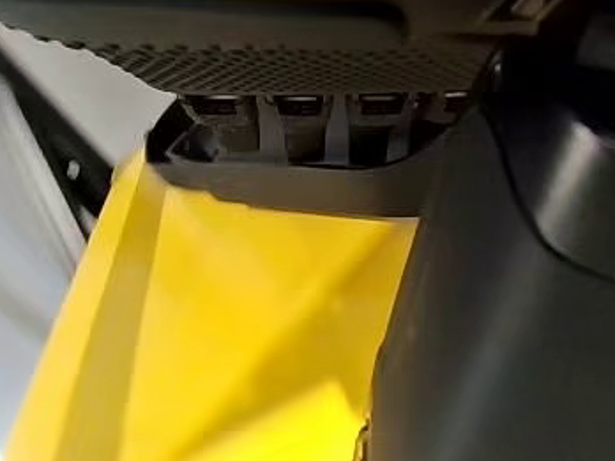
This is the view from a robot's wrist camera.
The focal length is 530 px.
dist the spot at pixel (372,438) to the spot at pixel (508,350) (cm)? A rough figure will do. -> roughly 3 cm
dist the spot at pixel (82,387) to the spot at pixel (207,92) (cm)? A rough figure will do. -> roughly 14 cm
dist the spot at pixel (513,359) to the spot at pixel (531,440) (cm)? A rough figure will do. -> roughly 1 cm
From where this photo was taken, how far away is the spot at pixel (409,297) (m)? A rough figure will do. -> roughly 0.07 m
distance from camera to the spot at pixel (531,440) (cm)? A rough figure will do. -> roughly 6 cm
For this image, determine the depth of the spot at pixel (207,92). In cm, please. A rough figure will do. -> roughly 9 cm
